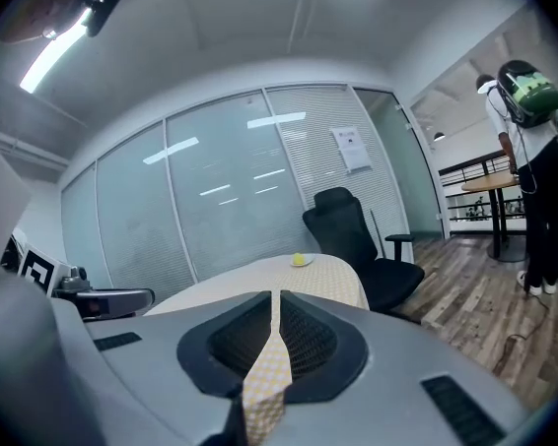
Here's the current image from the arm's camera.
What is the distance between the camera and pixel (x=234, y=132)? Round it. 1.2 meters
Could you check if pixel (x=220, y=85) is closer to the camera than 0.6 meters? True or false? false
how far is pixel (x=259, y=202) from pixel (x=220, y=85) in real life
Round it. 1.4 meters
